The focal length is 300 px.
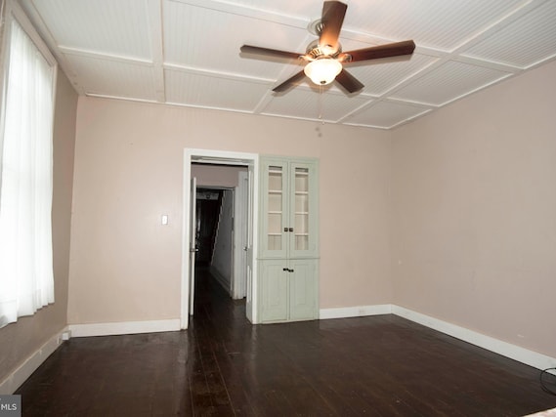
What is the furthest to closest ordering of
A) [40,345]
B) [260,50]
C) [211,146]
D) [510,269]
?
[211,146] > [510,269] > [40,345] > [260,50]

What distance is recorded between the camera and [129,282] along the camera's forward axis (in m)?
3.83

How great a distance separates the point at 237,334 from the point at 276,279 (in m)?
0.94

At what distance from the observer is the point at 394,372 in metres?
2.95

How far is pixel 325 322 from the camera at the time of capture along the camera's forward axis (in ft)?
14.6

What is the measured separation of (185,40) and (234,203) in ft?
11.9

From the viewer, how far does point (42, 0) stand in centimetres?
216

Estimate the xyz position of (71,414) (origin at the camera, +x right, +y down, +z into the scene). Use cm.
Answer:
(-148, 148, 212)

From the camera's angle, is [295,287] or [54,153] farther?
[295,287]

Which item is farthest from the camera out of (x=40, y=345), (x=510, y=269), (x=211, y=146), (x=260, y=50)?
(x=211, y=146)

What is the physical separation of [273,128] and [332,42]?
8.11 ft

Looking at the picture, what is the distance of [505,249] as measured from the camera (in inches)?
136

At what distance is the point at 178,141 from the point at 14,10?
212 cm

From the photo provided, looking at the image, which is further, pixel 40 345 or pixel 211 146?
pixel 211 146

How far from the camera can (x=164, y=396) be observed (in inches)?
94.6

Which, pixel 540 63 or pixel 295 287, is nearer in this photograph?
pixel 540 63

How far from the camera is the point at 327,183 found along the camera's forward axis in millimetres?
4806

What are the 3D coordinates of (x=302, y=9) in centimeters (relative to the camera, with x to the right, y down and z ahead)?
(18, -150, 229)

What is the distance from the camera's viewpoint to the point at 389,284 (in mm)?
5065

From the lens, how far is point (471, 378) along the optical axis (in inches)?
113

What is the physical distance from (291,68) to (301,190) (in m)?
1.96

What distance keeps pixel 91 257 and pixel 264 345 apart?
2.39 metres

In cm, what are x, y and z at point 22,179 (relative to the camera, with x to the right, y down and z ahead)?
(-199, -23, 229)
